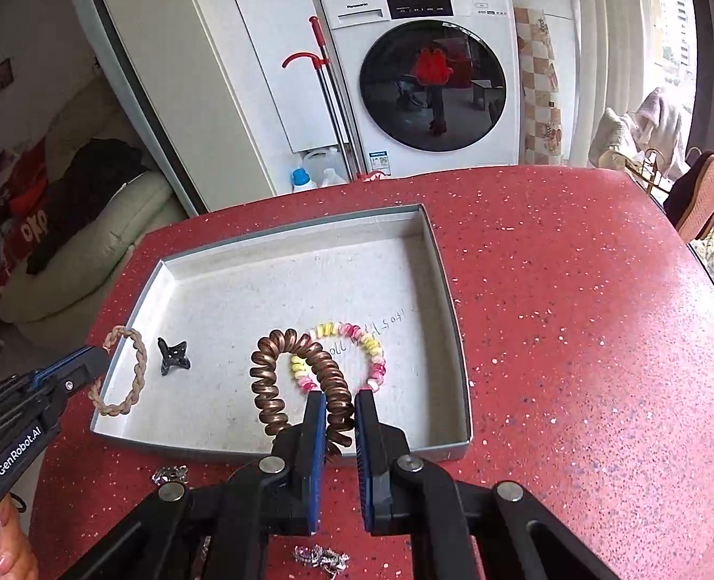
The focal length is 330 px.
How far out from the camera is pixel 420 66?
0.879m

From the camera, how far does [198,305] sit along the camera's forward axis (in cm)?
30.9

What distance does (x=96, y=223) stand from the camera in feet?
2.490

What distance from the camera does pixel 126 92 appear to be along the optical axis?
677mm

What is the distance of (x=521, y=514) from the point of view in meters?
0.050

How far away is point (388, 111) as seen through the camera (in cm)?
101.3

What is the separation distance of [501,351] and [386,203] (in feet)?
0.713

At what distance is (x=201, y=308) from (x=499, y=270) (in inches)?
11.21

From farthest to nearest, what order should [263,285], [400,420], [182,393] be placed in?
1. [263,285]
2. [182,393]
3. [400,420]

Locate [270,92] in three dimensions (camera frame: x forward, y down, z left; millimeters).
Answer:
(999, -718, 294)

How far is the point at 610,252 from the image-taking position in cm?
25.2

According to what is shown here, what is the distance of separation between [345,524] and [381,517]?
134 mm

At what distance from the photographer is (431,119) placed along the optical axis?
101.9 centimetres

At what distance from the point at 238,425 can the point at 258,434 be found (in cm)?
1.9

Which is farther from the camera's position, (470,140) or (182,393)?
(470,140)

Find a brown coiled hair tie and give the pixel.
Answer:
(269, 376)

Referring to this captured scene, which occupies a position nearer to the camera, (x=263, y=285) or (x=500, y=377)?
(x=500, y=377)

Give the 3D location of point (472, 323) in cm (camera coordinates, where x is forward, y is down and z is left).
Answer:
(23.6, 2.4, -8.8)
